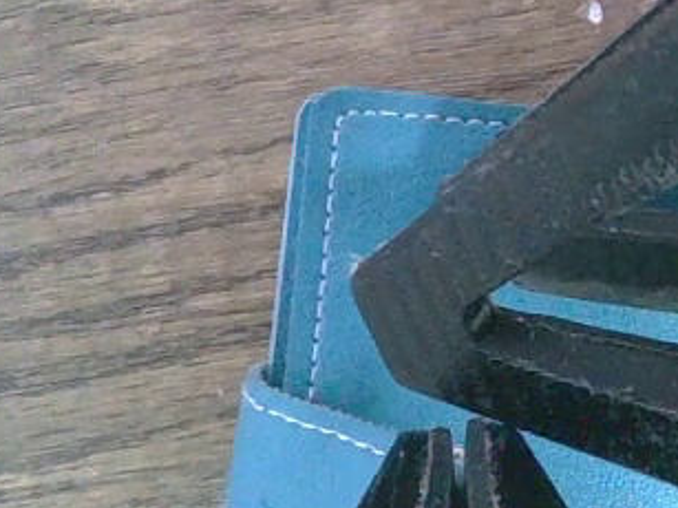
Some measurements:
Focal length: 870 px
What is the depth value of the spot at (122, 237), in centimeters? A rough figure will do. Answer in a sentence.
It's about 14 centimeters away.

So how much further back is the spot at (27, 381) than the spot at (539, 122), then, in centimeters? A rough figure will do. Tell me briefly.
7 centimeters.

What's farther from the viewpoint: the spot at (615, 182) or the spot at (316, 180)? Tell me briefly.
Looks like the spot at (316, 180).

If I'm looking through this camera, how far away is the spot at (184, 405), in centimeters? A rough figure will do. Tell me briefly.
14 centimeters, roughly.

